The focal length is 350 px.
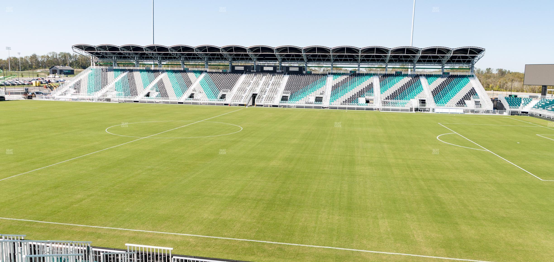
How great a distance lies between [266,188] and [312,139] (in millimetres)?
12932

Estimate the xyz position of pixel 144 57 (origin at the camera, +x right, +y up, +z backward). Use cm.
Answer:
(-2898, 1596, -7644)

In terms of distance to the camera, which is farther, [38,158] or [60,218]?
[38,158]

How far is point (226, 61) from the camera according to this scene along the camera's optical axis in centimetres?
7631

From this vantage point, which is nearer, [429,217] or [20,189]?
[429,217]

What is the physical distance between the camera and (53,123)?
33.4 meters

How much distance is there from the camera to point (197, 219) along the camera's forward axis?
12125 millimetres

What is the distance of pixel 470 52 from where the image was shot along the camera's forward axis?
201 ft

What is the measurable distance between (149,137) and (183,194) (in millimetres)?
13810

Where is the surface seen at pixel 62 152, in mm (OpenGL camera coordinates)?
(-13117, -1306, -21406)

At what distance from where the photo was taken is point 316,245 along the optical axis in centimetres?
1045

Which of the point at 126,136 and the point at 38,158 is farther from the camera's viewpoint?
the point at 126,136

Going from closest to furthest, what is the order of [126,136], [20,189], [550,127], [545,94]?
[20,189], [126,136], [550,127], [545,94]

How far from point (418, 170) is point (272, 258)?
1210cm

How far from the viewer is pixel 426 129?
34.8 metres

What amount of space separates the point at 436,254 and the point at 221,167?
11.6 metres

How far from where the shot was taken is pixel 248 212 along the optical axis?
42.1ft

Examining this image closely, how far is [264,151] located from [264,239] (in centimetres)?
1245

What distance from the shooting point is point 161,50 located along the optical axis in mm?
70812

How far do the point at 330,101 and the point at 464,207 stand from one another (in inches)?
1920

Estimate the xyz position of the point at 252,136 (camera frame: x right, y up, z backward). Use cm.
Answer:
(-195, -47, -2838)

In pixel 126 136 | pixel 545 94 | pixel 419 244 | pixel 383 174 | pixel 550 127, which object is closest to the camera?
pixel 419 244

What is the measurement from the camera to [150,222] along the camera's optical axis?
463 inches
